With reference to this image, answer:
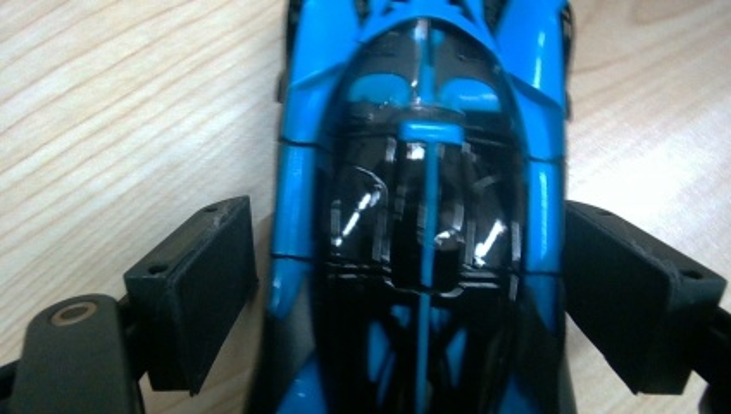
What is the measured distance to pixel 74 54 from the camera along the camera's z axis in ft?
0.366

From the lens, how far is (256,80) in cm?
11.0

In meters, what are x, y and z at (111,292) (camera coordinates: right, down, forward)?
(-0.070, 0.023, 0.102)

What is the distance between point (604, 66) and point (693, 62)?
0.027 metres

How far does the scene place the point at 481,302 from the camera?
2.72 inches

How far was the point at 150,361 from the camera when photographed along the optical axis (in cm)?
6.4

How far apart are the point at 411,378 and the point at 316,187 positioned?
1.59 inches

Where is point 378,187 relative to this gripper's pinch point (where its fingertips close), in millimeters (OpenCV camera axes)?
(-7, -11, -43)

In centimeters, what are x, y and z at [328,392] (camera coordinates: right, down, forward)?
(-0.7, 3.5, 7.0)

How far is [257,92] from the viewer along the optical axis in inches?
4.31

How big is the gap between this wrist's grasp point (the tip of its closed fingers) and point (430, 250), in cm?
4.6

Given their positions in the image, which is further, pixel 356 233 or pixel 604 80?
pixel 604 80

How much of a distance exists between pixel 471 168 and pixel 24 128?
0.414 feet

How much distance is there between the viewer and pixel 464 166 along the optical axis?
7.1 centimetres

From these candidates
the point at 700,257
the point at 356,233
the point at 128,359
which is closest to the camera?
the point at 128,359

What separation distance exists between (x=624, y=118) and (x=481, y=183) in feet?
0.223

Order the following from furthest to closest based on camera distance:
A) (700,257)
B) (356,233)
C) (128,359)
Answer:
(700,257)
(356,233)
(128,359)

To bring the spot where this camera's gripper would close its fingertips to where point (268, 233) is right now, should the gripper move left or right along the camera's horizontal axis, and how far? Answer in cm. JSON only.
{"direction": "left", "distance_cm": 3.4}

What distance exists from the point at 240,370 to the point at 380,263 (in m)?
0.055

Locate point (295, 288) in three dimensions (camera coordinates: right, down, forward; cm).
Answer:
(-1.3, 1.6, 7.2)

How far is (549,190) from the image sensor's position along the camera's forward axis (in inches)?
2.93

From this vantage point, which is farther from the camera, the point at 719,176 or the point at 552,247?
the point at 719,176

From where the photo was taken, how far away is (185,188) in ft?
0.347

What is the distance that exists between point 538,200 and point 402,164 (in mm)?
29

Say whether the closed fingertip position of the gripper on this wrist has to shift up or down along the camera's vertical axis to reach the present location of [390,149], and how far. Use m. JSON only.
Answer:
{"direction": "up", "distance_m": 0.018}

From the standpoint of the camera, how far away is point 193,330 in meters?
0.066

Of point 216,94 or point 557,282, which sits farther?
point 216,94
